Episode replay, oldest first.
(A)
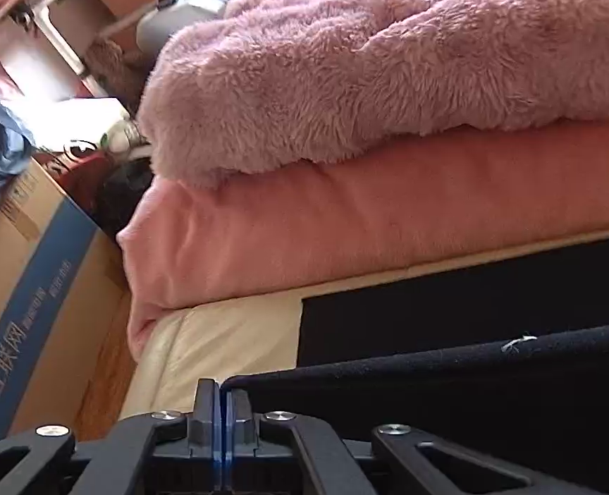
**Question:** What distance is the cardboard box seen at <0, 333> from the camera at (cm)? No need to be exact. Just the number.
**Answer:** 87

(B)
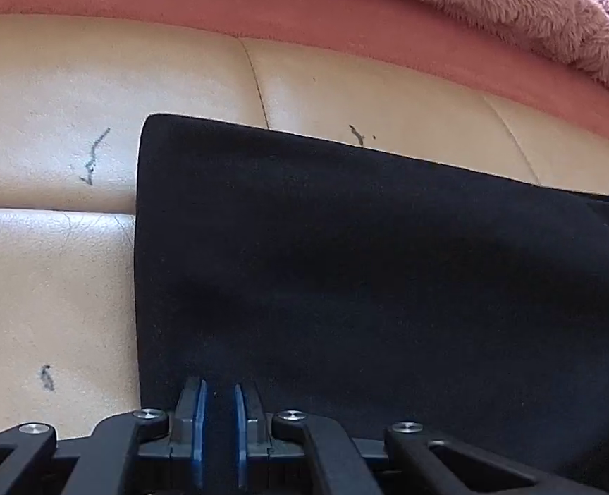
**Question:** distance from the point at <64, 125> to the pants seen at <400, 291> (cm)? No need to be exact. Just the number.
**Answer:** 17

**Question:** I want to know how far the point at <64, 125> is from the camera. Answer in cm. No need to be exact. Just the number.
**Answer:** 22

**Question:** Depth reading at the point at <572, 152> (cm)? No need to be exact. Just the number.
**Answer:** 40

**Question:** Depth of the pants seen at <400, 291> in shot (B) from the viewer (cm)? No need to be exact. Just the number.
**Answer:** 21

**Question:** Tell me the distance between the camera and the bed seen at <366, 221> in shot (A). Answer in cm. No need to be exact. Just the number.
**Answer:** 40

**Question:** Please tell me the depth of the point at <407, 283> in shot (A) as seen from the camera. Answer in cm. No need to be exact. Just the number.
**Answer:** 35

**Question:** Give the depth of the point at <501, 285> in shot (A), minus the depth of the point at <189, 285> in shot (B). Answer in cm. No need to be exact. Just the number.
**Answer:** 14

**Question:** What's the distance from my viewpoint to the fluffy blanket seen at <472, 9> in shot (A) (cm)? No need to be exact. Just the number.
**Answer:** 34

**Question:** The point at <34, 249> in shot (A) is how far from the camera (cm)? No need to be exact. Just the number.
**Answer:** 99

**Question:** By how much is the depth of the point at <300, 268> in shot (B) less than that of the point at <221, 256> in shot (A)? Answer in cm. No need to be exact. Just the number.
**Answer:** 24

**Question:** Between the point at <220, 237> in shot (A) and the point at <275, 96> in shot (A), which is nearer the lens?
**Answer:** point at <275, 96> in shot (A)

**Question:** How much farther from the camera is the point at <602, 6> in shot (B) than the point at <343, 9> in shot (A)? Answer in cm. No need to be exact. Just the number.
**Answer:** 9

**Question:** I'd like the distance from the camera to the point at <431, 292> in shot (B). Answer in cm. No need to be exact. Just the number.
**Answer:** 22

